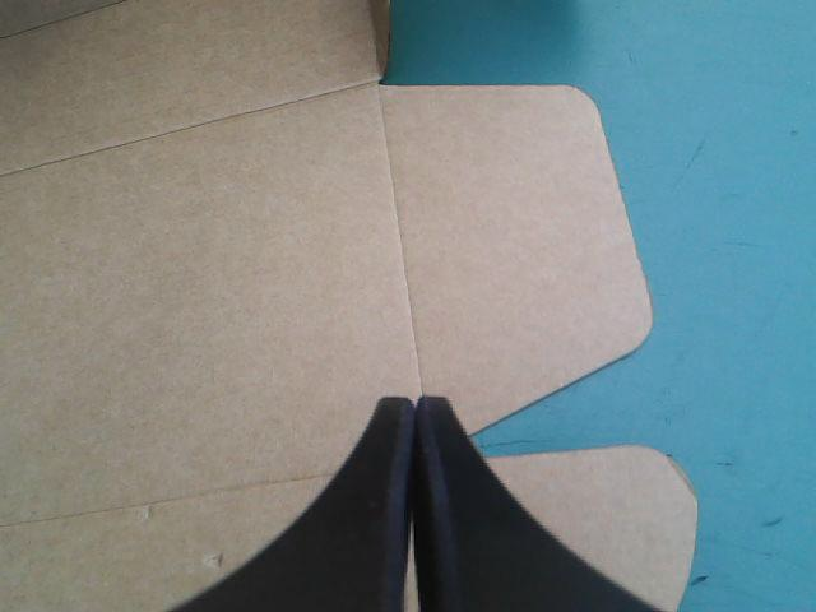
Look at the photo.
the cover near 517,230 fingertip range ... 16.8 cm.
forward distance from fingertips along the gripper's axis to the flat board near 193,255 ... 18.6 cm.
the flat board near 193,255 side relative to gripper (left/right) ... Left.
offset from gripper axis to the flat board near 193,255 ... 10.5 cm to the left / 2.5 cm down.
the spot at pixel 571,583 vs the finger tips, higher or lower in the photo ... Lower.
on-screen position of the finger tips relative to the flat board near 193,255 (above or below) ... Below.
